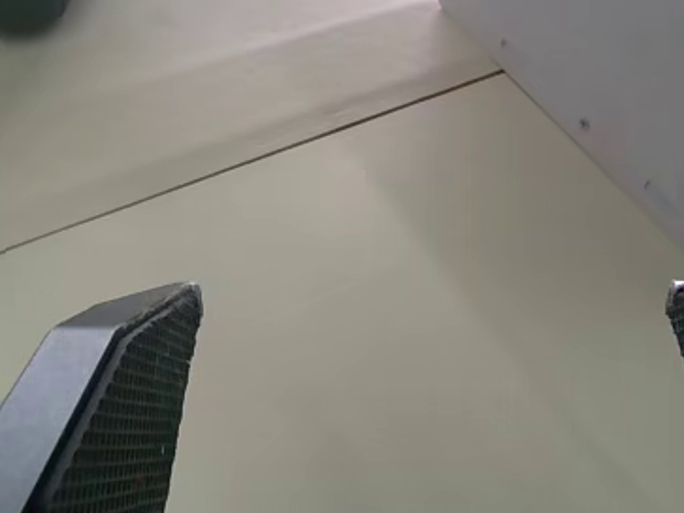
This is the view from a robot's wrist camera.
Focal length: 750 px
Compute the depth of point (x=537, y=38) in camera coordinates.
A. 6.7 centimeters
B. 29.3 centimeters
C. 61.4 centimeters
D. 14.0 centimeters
B. 29.3 centimeters
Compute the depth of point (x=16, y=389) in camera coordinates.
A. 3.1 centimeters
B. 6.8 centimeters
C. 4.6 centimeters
B. 6.8 centimeters
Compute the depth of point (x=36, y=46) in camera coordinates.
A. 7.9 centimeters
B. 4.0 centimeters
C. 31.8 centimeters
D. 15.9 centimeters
C. 31.8 centimeters
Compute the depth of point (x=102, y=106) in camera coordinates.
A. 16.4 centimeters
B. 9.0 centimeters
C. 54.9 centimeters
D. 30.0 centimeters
D. 30.0 centimeters
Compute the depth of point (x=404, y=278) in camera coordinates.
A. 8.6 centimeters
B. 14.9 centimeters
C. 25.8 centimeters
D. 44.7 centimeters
C. 25.8 centimeters
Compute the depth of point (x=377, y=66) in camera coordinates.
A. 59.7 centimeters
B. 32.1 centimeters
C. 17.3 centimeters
B. 32.1 centimeters
